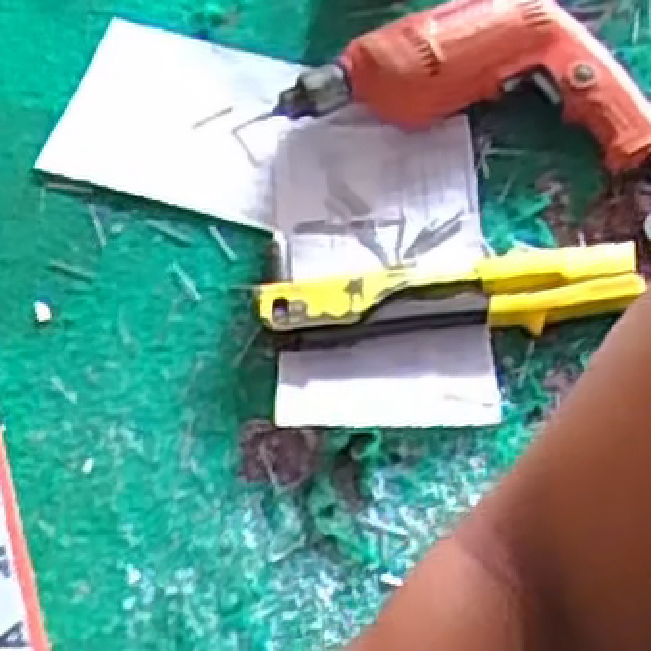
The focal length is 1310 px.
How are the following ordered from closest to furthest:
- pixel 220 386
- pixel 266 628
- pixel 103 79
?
pixel 266 628 < pixel 220 386 < pixel 103 79

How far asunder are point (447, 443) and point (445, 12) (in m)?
0.313

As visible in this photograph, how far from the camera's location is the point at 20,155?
989 mm

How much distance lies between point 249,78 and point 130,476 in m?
0.315

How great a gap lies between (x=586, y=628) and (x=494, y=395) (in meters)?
0.508

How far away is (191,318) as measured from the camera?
89.1 cm

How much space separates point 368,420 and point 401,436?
0.023m

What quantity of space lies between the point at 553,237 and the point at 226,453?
0.867 feet

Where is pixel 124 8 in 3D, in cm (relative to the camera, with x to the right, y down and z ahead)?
(-15.8, -25.0, 103.1)

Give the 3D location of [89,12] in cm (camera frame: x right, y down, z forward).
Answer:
(-18.6, -24.7, 103.6)

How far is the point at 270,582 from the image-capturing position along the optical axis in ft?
2.613

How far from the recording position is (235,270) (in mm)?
897

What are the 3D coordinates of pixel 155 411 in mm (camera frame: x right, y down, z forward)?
(-110, 55, 861)

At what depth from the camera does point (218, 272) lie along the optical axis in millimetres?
902

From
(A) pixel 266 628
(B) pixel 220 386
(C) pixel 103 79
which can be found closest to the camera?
(A) pixel 266 628

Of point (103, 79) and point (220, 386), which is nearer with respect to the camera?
point (220, 386)

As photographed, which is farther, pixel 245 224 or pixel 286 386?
pixel 245 224

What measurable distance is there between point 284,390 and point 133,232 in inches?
7.15

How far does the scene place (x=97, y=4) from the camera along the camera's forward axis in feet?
3.394

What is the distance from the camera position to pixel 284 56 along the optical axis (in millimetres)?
1011

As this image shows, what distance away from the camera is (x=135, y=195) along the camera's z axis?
0.944 metres

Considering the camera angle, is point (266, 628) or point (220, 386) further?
point (220, 386)

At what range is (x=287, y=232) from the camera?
35.51 inches
